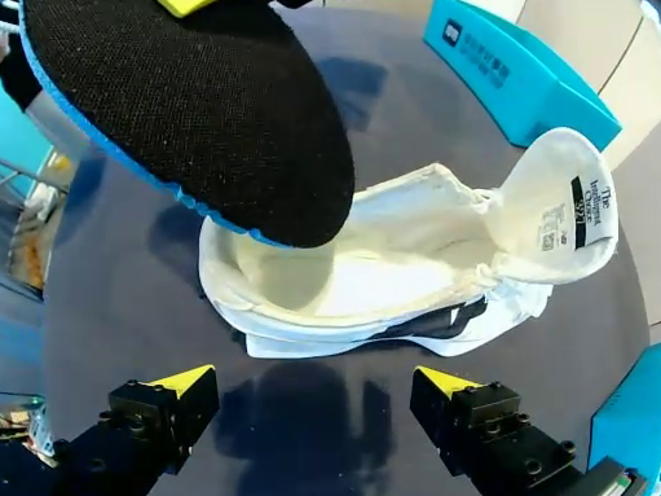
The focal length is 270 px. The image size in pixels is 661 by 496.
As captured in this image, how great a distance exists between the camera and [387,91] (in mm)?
342

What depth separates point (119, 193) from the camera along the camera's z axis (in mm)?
238

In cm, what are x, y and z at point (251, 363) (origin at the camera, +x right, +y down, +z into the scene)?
(-5.9, 8.6, 18.6)

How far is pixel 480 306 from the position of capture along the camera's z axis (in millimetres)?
160

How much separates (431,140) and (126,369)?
1.329 feet

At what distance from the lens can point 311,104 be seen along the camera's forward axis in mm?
92

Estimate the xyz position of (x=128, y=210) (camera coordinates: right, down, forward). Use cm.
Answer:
(-21.2, -4.5, 23.0)

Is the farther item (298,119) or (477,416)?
(298,119)

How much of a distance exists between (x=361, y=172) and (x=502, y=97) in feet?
0.971

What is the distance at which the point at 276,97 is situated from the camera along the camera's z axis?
0.079m

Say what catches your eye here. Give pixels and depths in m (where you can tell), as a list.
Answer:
- insole (195,97)
- shoe (401,266): 0.182 m

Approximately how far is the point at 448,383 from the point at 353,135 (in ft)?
0.900

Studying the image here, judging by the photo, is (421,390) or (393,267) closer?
(421,390)

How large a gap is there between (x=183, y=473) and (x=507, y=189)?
0.991 feet

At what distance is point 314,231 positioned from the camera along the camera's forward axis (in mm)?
94

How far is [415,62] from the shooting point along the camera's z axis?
15.87 inches

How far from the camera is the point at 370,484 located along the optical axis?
5.95 inches
